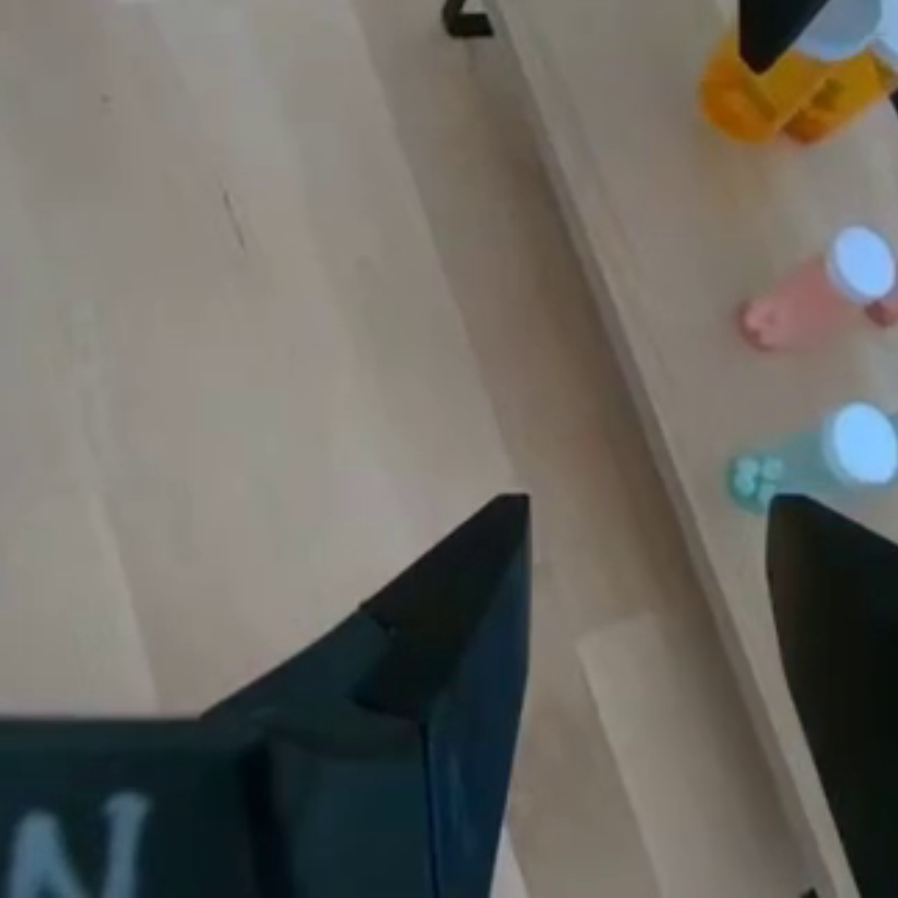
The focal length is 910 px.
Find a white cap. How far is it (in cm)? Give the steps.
Position in the image: (860, 259)
Edges: (834, 238), (889, 293)
Size in the image = sqrt((889 - 834)^2 + (293 - 238)^2) = 78 px
Actual size ≈ 2.7 cm
Depth = focal length * actual size / size in the image = 910 * 2.7 / 78 = 31.5 cm
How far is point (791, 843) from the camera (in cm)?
35.3
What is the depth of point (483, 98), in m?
0.403
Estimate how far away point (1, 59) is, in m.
0.322
